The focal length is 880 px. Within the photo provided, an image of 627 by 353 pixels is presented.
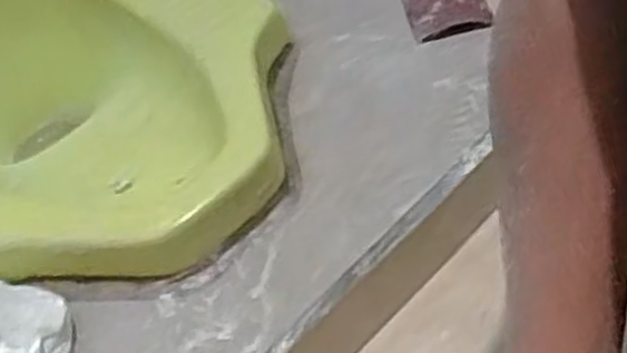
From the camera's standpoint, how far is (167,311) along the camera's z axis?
2.156 ft

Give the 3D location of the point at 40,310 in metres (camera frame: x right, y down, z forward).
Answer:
(-0.187, 0.093, 0.635)

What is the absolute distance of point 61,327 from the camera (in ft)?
2.091

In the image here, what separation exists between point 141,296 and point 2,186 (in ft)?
0.574

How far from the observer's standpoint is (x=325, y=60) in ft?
2.688

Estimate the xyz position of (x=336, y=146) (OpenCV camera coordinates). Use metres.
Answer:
(0.020, -0.025, 0.731)

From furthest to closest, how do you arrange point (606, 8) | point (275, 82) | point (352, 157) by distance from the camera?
point (275, 82)
point (352, 157)
point (606, 8)

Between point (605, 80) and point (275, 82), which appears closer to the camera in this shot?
point (605, 80)

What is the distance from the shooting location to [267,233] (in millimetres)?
682

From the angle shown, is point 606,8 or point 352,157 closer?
point 606,8

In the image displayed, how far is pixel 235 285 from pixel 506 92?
31.4cm

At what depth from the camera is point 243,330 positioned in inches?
24.85

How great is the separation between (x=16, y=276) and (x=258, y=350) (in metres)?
0.203

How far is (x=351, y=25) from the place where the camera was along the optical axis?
0.847 meters

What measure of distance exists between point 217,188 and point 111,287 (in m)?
0.109

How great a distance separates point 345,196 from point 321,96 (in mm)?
127

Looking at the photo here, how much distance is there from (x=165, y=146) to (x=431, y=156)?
22.4cm

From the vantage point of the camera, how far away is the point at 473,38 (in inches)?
31.21

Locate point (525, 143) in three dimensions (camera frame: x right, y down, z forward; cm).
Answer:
(9.9, -1.6, 40.7)

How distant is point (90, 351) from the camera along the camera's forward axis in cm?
64.6

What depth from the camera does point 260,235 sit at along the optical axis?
0.681 metres

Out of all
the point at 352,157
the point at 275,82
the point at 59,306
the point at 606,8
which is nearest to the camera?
the point at 606,8

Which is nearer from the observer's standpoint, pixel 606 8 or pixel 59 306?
pixel 606 8
